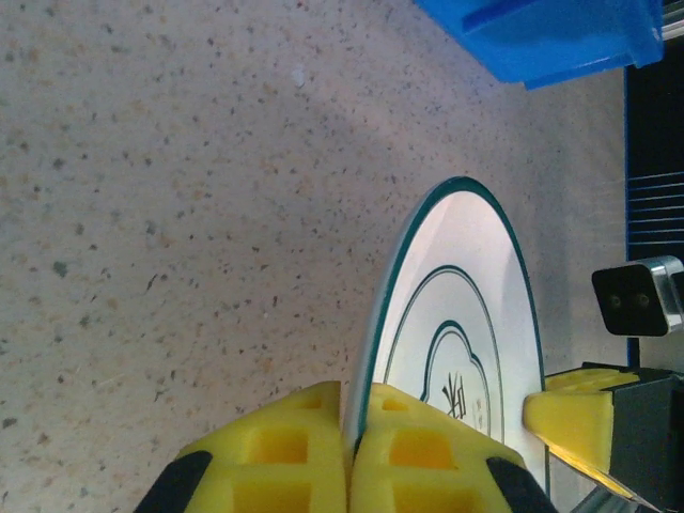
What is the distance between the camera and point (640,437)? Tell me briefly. It's about 18.7 cm away.
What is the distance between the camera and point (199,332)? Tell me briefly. It's about 14.1 cm away.
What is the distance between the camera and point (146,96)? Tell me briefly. It's about 13.0 cm away.
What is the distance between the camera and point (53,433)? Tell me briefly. It's about 11.0 cm away.
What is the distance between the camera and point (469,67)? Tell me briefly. It's about 28.6 cm away.
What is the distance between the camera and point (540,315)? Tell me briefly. It's about 36.6 cm away.
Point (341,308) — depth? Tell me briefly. Point (341,308) sits about 18.9 cm away.
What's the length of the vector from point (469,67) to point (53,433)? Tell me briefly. That's roughly 30.0 cm.
